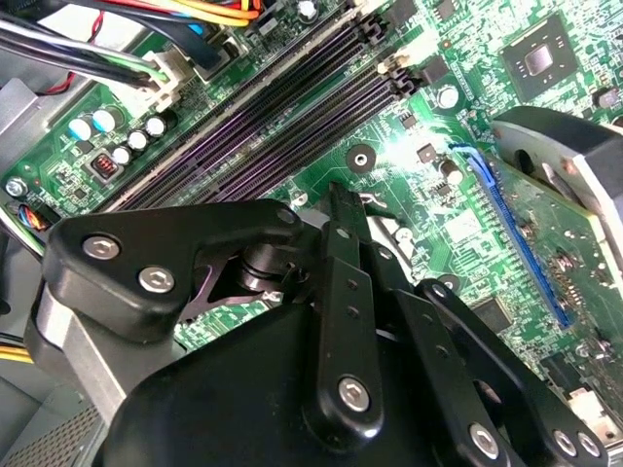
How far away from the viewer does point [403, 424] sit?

About 2.8 inches.

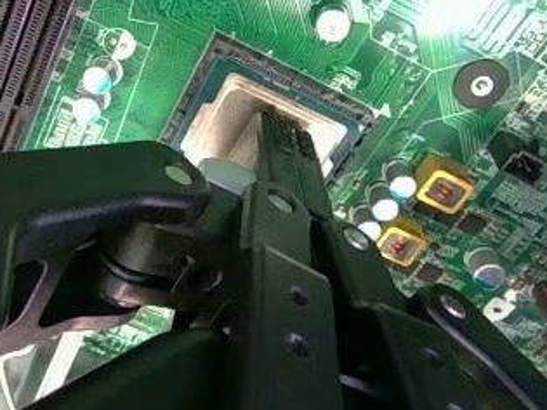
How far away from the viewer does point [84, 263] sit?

About 4.3 inches.

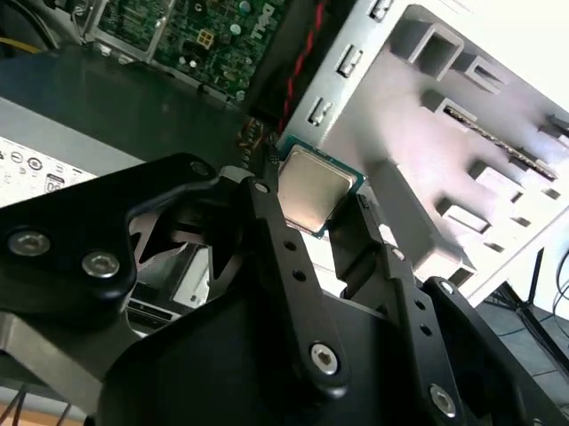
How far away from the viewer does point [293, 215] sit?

About 6.2 inches.

